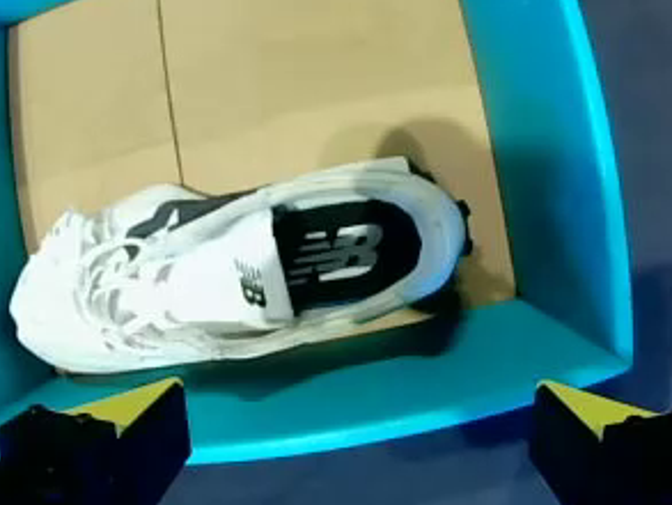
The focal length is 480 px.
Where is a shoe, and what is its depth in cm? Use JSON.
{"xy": [170, 278], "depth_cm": 22.9}
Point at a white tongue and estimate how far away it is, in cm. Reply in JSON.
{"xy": [225, 281], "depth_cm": 22.2}
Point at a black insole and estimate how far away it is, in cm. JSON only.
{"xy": [342, 251], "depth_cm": 27.2}
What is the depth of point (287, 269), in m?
0.271
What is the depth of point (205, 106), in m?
0.311
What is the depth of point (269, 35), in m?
0.311
